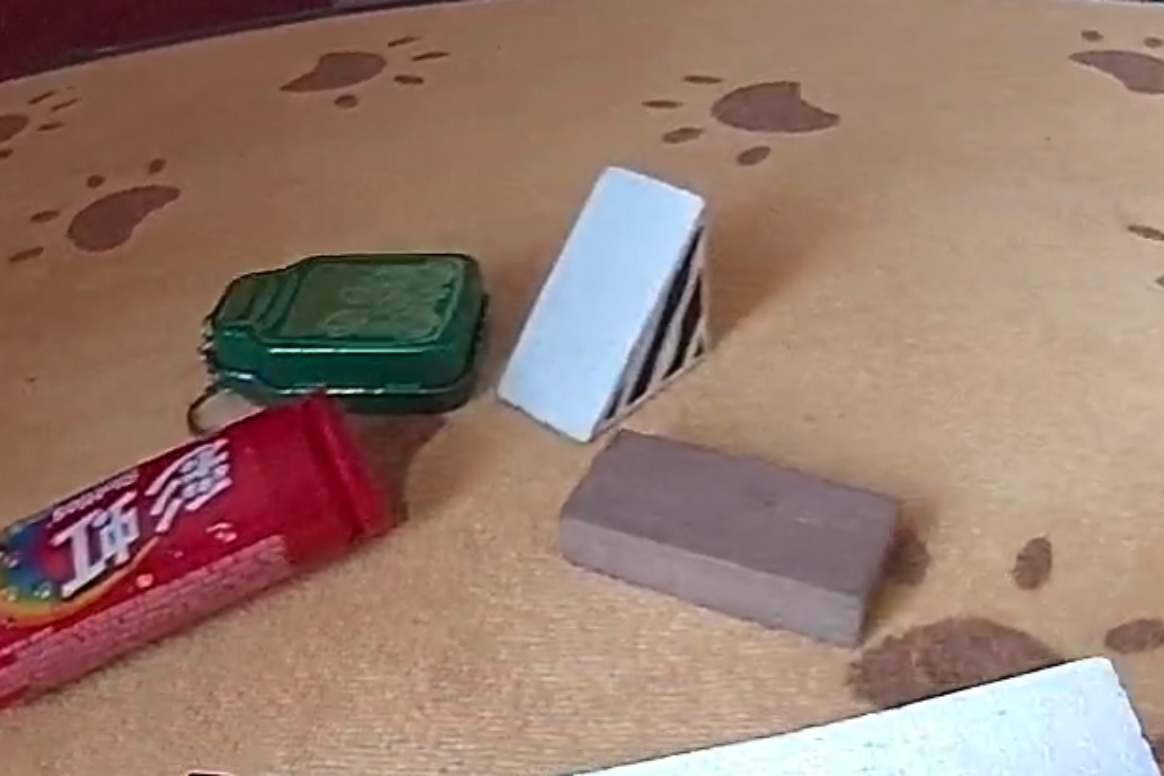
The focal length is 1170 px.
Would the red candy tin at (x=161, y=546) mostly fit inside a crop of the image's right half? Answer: no
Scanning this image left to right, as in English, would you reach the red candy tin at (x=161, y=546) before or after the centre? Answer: before
